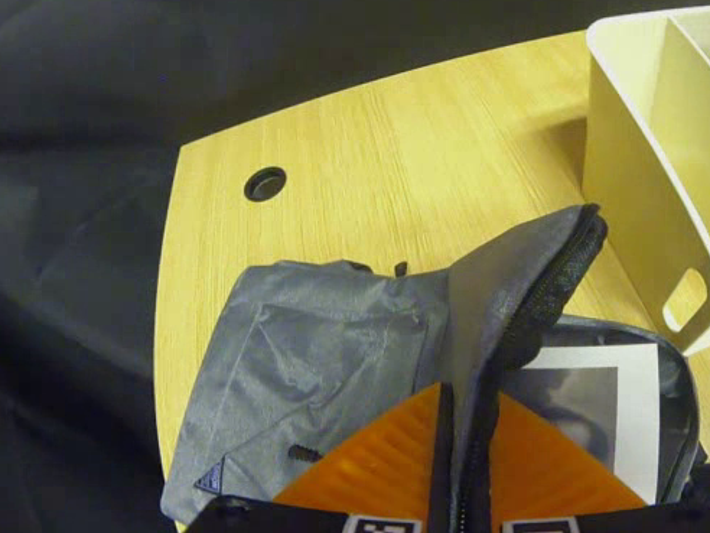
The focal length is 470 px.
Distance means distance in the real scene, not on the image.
(1) How far off is the point at (596, 83) from the point at (166, 22)? A rough figure will do.
Solution: 462 mm
(2) How far does the point at (253, 213) lie from the point of view of this shot? A rough figure will do.
Solution: 527 mm
(3) How do the point at (458, 62) and the point at (386, 221) compare, which is closer to the camera?
Solution: the point at (386, 221)
(4) Can you see whether the point at (596, 83) or the point at (248, 207) is farther from the camera?
Solution: the point at (248, 207)
(5) Range to the point at (108, 80)? A rough figure will do.
Solution: 484 mm
(6) The point at (166, 22) — depth? A rough figure will do.
Solution: 432 mm
(7) Next, the distance between the point at (248, 207) and the point at (108, 80). A rough figure will do.
Solution: 268 mm
